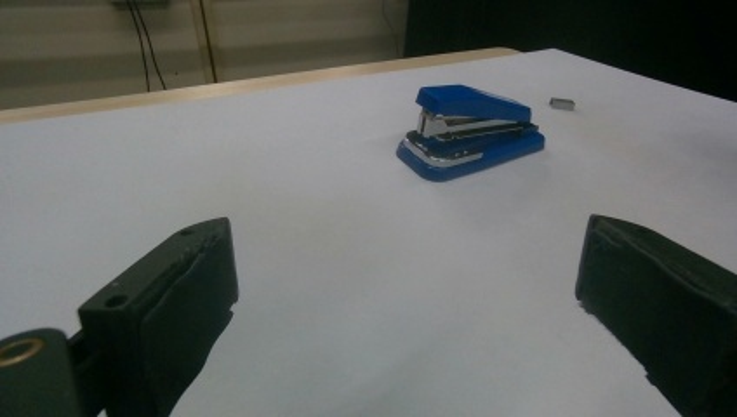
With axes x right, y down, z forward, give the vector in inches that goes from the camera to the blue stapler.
[3.4, -2.4, 11.8]
